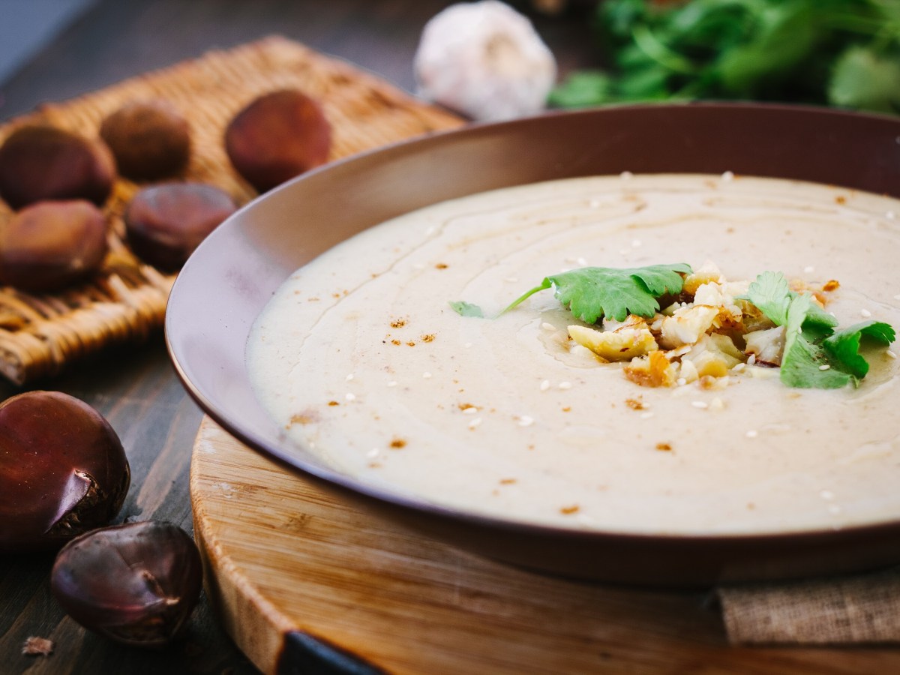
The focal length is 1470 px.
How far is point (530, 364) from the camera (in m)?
0.317
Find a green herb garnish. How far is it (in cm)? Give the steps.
Location: (603, 292)
Opposite edges: (450, 306), (682, 283)
Span in the image = √((682 − 450)² + (306 − 283)²) = 233 px
True span ≈ 5.2 cm
Depth = focal length × true span ÷ span in the image = 1470 × 5.2 ÷ 233 = 32.8 cm
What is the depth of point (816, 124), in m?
0.400
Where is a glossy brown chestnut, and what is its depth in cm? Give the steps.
Location: (130, 581)
Opposite edges: (50, 581), (202, 580)
Span in the image = √((202 − 50)² + (581 − 580)²) = 152 px
True span ≈ 2.9 cm
Depth = focal length × true span ÷ span in the image = 1470 × 2.9 ÷ 152 = 28.0 cm
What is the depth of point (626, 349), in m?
0.316
